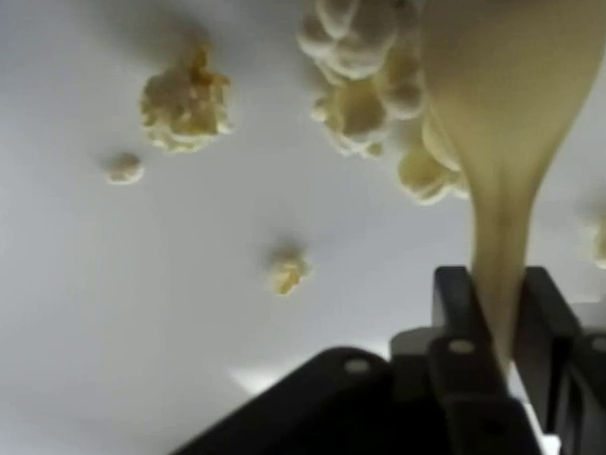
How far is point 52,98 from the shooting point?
16.4 cm

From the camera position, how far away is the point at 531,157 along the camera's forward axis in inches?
5.61

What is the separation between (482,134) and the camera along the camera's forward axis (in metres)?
0.142

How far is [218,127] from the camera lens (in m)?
0.155

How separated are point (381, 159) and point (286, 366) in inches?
4.20

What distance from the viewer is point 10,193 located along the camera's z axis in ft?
0.620

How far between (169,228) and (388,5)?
90mm

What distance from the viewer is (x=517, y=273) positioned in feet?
0.501

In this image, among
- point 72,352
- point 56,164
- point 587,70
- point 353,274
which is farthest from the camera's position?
point 72,352

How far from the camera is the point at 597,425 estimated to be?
0.358 feet

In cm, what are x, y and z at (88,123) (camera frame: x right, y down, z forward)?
(-4.8, -2.3, 17.0)

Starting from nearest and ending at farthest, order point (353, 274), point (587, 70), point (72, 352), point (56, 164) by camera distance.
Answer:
1. point (587, 70)
2. point (56, 164)
3. point (353, 274)
4. point (72, 352)

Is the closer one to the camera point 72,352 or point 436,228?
point 436,228

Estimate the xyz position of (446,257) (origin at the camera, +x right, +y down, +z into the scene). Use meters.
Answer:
(0.041, 0.008, 0.204)

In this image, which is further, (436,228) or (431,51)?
(436,228)

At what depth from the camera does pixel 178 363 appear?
0.256m

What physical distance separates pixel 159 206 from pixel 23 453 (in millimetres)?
186

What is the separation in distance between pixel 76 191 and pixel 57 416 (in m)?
0.139

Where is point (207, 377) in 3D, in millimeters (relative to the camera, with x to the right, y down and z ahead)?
(-34, 54, 264)

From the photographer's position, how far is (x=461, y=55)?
0.138m

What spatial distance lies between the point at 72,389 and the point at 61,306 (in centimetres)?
5.7

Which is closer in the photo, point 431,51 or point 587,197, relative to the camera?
point 431,51

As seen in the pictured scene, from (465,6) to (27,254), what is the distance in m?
0.139
